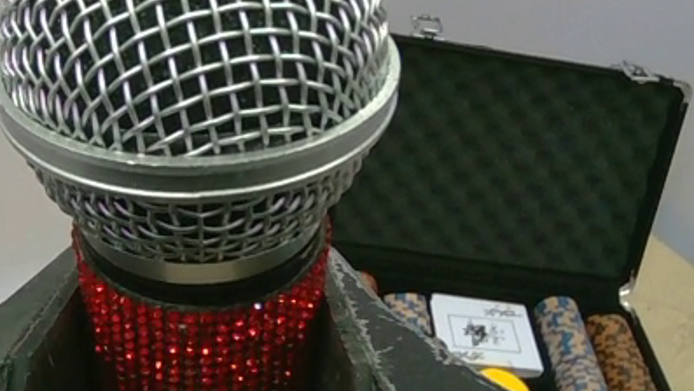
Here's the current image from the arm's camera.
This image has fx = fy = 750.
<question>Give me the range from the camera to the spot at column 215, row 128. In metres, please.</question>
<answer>0.083</answer>
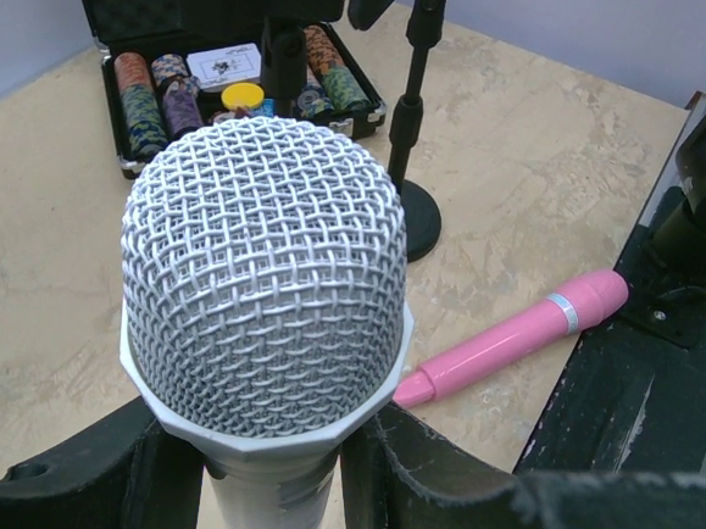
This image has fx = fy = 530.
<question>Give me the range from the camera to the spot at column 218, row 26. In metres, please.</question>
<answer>0.253</answer>
